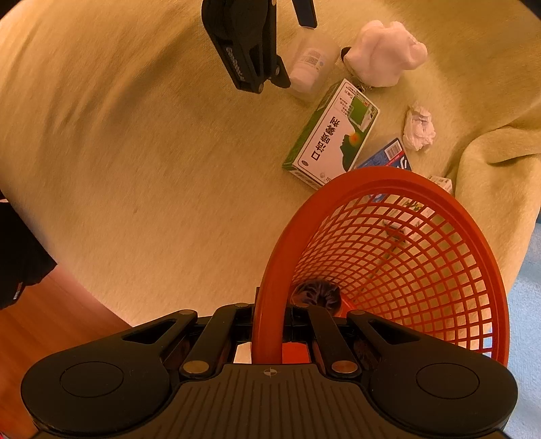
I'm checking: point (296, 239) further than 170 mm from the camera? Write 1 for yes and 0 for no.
0
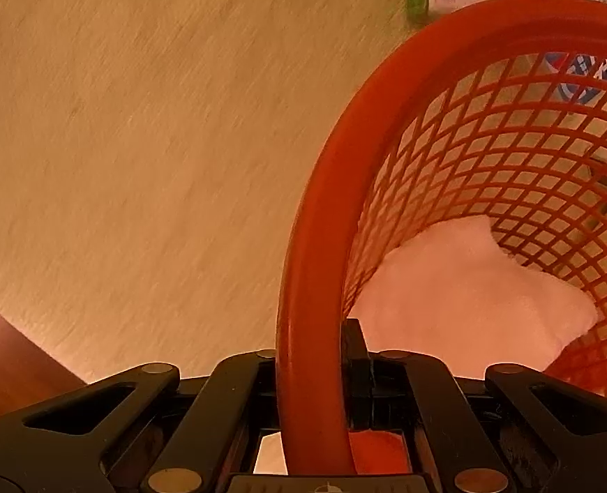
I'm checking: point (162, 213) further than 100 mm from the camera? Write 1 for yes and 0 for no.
1
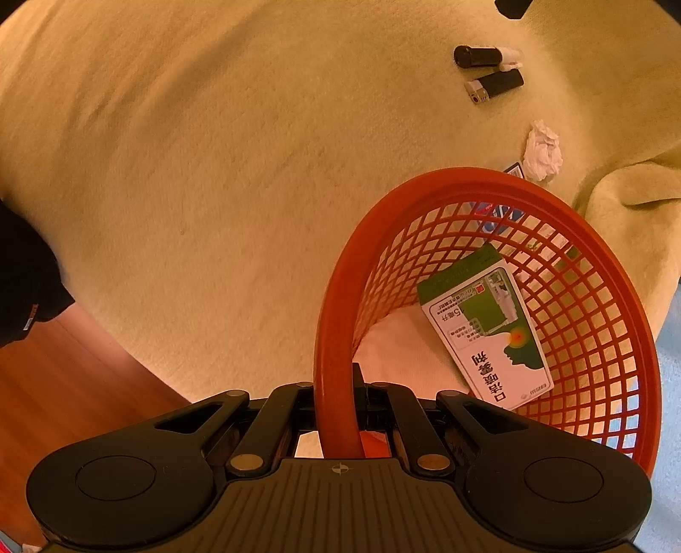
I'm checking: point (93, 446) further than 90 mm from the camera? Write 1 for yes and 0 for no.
0
